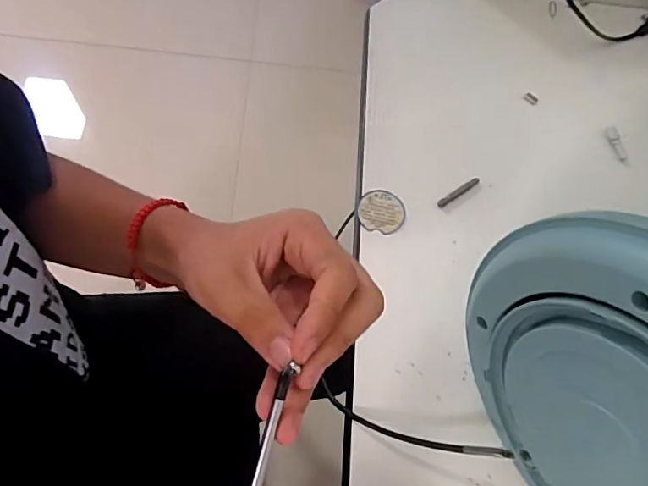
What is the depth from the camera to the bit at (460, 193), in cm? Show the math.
Edges: (437, 206), (478, 178)
Real size parallel to the image plane ~ 4.6 cm
Size in the image = sqrt((478 - 437)**2 + (206 - 178)**2) = 50 px
Focal length ~ 520 px
Distance from the camera = focal length * real size / size in the image = 520 * 4.6 / 50 = 47.8 cm
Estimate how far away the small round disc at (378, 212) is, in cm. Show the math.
Edges: (356, 212), (405, 212)
Real size parallel to the image plane ~ 4.5 cm
Size in the image = 405 - 356 = 49 px
Distance from the camera = focal length * real size / size in the image = 520 * 4.5 / 49 = 47.8 cm
